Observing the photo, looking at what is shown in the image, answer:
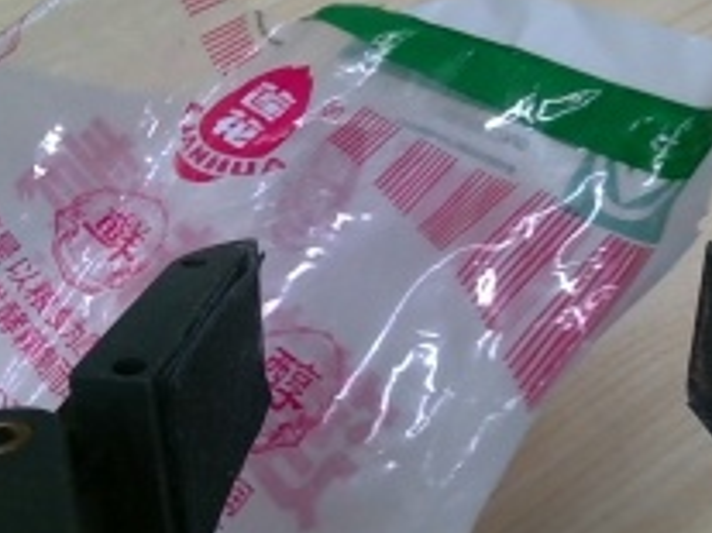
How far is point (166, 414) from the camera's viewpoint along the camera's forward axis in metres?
0.071

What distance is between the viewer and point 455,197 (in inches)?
4.61

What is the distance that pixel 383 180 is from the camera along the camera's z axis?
12.2 cm

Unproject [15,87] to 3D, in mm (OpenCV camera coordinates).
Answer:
(-56, -30, 132)

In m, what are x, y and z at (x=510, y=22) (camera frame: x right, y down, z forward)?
(0.027, -0.042, 0.128)

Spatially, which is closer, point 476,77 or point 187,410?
point 187,410

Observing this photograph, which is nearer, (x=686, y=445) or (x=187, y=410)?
(x=187, y=410)

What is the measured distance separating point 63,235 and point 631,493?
108 mm

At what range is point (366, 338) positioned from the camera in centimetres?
11.1

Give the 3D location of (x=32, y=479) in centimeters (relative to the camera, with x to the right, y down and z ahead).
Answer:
(-2.7, 1.8, 6.5)

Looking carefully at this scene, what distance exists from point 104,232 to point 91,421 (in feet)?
0.202

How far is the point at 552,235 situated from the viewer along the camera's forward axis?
0.358ft

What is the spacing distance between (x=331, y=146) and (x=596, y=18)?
48 mm

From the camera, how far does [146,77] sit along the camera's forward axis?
136 mm

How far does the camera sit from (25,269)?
0.415 feet

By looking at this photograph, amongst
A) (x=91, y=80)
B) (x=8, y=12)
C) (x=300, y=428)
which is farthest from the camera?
(x=8, y=12)

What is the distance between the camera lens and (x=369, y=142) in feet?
0.414

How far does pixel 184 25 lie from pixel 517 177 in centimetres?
6.8

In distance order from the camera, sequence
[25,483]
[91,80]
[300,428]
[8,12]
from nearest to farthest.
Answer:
1. [25,483]
2. [300,428]
3. [91,80]
4. [8,12]

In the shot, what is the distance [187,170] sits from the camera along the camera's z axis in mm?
130

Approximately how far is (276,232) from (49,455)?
0.198ft
